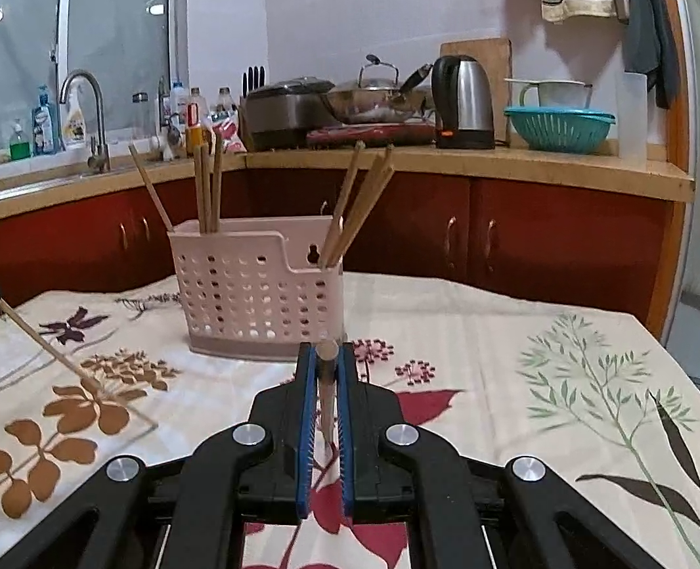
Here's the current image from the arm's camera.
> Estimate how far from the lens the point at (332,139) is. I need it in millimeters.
1047 mm
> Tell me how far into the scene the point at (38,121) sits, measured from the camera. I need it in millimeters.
1036 mm
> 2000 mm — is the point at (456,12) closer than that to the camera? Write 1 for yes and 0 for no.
1
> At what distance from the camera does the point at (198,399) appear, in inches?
14.5 in
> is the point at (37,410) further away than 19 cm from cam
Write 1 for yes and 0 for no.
1
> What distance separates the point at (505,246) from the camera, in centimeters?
71.7 cm
